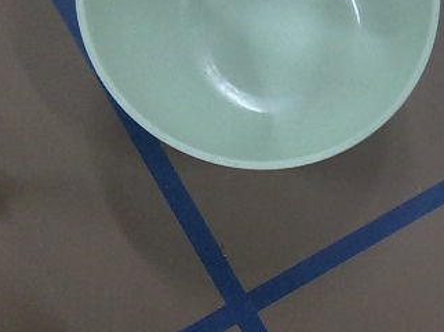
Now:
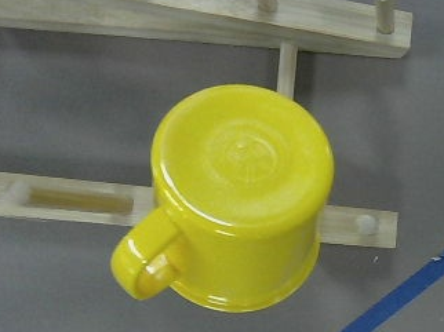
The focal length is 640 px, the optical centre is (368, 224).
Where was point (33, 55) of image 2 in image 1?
out of view
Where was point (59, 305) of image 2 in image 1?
out of view
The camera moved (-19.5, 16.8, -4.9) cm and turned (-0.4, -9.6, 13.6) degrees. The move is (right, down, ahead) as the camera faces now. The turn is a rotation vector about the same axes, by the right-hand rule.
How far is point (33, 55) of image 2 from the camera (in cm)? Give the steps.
Match in image 1: out of view, so can't triangulate
Estimated depth ~ 35.5 cm
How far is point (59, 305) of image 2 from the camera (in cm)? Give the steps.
Match in image 1: out of view, so can't triangulate
Estimated depth ~ 36.3 cm
